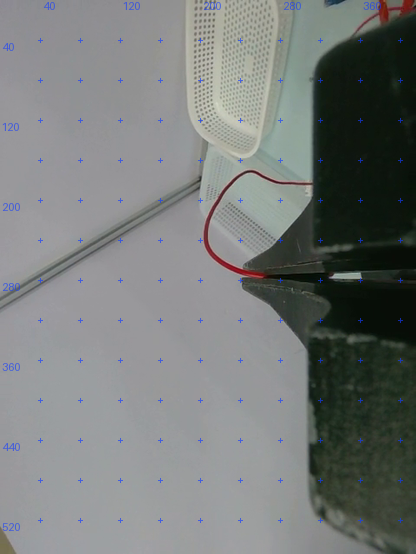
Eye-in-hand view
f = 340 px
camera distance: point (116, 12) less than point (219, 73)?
yes
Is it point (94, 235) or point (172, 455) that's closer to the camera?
point (172, 455)
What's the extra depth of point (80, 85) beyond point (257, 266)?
roughly 20.9 inches
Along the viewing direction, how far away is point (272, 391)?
roughly 32.7 inches
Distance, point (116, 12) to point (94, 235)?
roughly 21.2 inches
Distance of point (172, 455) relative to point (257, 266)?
roughly 28.9 inches
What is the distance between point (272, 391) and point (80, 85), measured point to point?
roughly 31.2 inches
